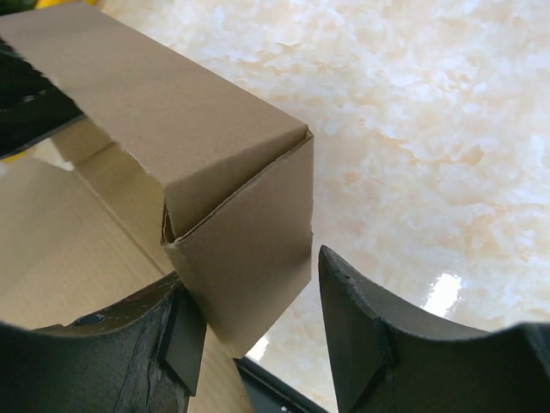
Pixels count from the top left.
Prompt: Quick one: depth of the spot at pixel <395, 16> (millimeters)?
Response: 335 mm.

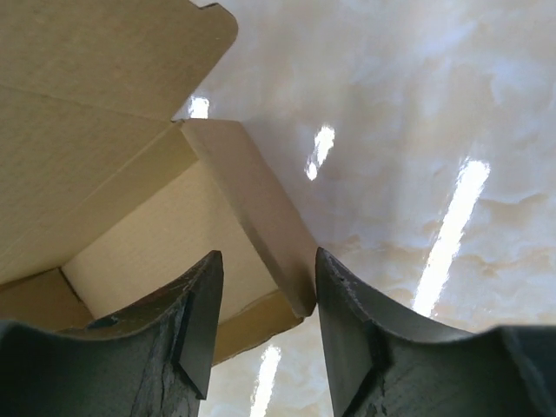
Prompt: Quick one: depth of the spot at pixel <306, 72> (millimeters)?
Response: 159 mm.

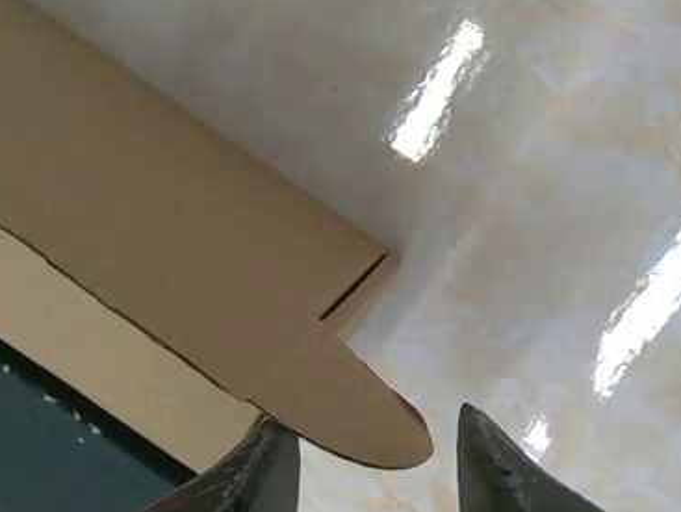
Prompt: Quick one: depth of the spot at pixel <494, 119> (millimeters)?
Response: 240 mm.

